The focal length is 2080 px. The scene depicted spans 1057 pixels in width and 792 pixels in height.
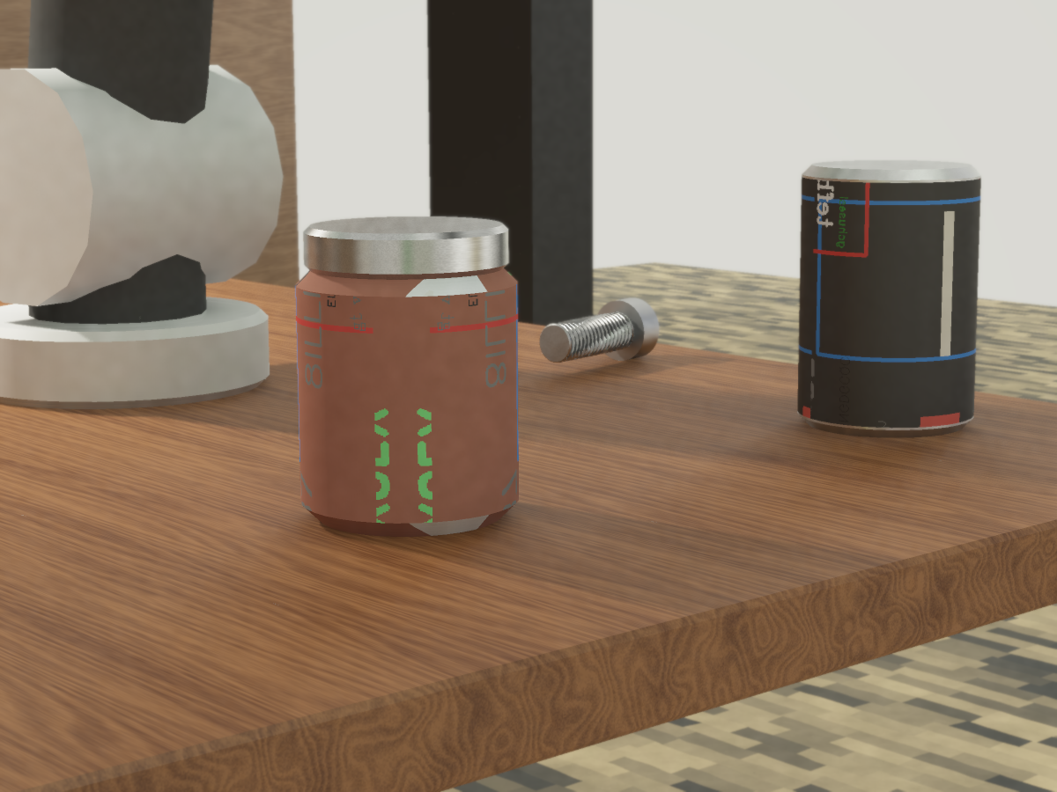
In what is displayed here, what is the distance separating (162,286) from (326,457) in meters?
0.30

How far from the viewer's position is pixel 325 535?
0.70 meters

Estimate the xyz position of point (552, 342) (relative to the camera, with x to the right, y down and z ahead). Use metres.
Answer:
(0.012, -0.026, 1.019)

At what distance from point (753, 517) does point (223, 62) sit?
5.00m

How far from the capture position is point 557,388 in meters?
0.98

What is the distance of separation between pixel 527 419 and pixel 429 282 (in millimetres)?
233

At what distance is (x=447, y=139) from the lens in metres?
3.56

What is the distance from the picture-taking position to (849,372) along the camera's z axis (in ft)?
2.80

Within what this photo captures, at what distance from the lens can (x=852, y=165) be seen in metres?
0.87

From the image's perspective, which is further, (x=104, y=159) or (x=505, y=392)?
(x=104, y=159)

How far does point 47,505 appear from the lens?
742 millimetres

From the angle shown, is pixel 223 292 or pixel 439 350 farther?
pixel 223 292

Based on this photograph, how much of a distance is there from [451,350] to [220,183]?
1.046ft

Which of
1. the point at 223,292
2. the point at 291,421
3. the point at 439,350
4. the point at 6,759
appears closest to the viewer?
the point at 6,759

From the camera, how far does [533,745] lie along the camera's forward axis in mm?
560

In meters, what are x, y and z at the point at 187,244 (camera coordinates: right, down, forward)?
(-0.158, -0.070, 0.964)

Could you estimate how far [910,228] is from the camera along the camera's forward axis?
33.01 inches
